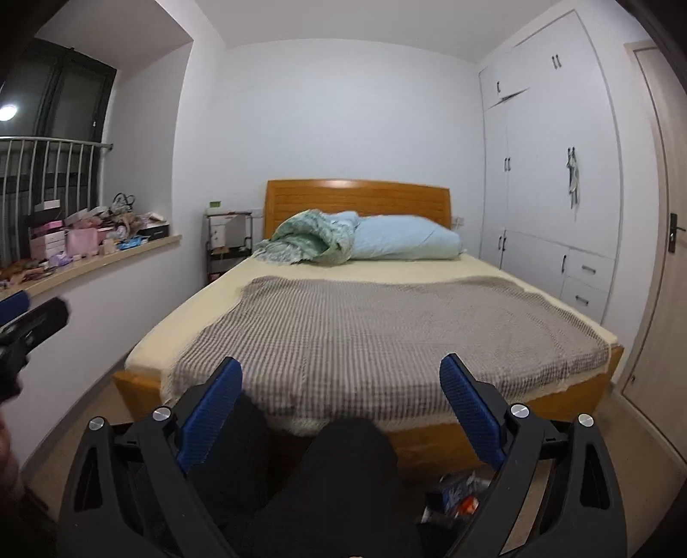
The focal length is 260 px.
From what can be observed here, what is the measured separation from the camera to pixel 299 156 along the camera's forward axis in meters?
2.175

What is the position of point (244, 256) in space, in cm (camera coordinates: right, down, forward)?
(-88.3, -26.4, 227.3)

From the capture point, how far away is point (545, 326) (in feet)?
2.403

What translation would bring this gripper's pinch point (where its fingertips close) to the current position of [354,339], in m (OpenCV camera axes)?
(0.030, 0.103, 0.555)

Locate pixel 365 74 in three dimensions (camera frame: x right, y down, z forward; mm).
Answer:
(224, -2057, 1965)

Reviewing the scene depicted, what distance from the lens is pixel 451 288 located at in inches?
45.61

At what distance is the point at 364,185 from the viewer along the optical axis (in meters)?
2.231

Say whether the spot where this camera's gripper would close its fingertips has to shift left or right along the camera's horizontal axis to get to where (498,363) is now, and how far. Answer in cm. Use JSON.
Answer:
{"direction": "right", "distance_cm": 39.1}

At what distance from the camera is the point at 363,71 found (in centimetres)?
195.1

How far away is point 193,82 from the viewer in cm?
141.1

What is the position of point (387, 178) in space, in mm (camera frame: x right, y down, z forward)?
(414, -988, 2275)

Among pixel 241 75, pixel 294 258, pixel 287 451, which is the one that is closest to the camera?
pixel 287 451

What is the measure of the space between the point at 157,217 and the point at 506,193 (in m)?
2.832

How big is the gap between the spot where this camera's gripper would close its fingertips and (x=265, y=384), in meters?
0.427

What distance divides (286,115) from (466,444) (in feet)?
8.657

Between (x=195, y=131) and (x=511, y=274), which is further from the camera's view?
(x=511, y=274)

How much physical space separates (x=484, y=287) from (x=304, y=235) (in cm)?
104.2

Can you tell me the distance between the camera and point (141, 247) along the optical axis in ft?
4.010

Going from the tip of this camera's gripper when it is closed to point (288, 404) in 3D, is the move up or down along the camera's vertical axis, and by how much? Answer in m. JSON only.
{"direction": "down", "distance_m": 0.199}

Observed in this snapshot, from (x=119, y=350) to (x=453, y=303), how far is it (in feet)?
5.575

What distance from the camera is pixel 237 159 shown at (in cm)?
212.6

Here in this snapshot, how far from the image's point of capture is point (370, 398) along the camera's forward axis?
48.9 cm

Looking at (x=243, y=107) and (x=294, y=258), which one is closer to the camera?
(x=294, y=258)

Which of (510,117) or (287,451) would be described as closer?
(287,451)

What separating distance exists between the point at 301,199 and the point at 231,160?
796 mm

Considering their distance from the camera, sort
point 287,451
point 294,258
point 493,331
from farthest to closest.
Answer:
point 294,258 > point 493,331 > point 287,451

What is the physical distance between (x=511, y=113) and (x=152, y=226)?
9.843 ft
